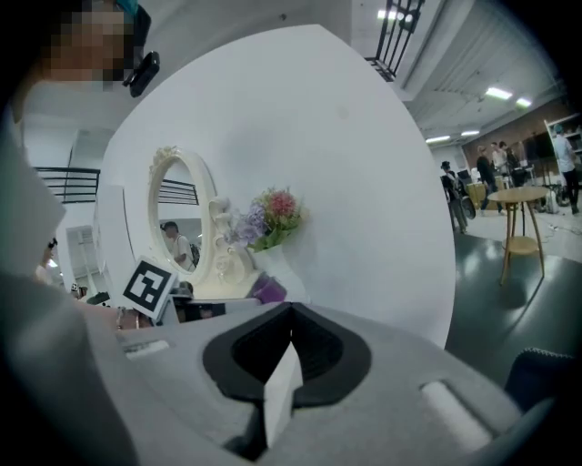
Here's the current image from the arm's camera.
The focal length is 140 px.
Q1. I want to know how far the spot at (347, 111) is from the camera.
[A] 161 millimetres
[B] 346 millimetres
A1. B

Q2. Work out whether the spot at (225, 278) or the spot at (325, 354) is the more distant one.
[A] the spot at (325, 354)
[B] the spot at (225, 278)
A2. B

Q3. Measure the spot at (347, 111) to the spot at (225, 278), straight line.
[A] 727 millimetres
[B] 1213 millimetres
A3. A

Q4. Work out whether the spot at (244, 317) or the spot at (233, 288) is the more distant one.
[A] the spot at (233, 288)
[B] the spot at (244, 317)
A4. A

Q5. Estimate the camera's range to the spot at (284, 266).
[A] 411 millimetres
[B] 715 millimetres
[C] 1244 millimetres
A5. A

